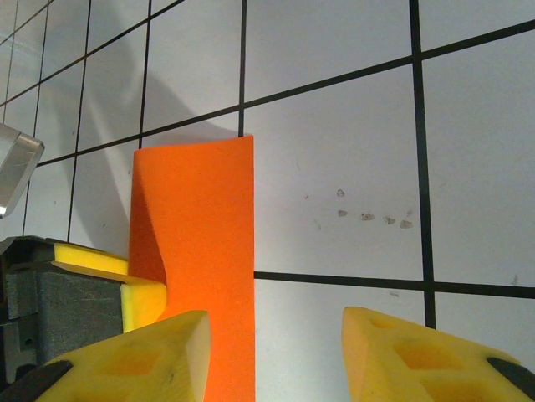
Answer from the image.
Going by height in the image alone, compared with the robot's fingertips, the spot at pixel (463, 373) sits lower.
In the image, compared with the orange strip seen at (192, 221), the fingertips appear lower.
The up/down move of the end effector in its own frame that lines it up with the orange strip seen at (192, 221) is 3.2 centimeters down.
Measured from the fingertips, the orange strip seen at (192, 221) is 13.0 centimeters away.
